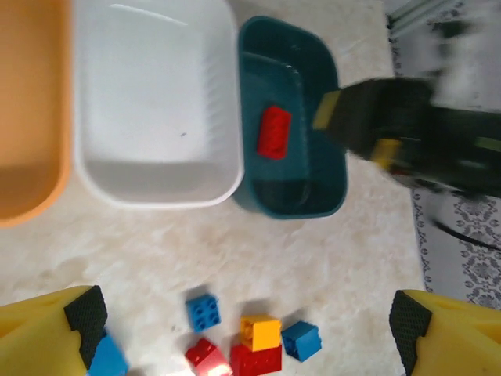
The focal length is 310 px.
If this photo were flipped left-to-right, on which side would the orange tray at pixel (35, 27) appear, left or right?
Right.
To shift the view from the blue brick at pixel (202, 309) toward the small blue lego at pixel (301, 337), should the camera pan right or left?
Right.
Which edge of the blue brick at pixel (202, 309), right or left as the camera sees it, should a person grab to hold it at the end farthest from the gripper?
Left.
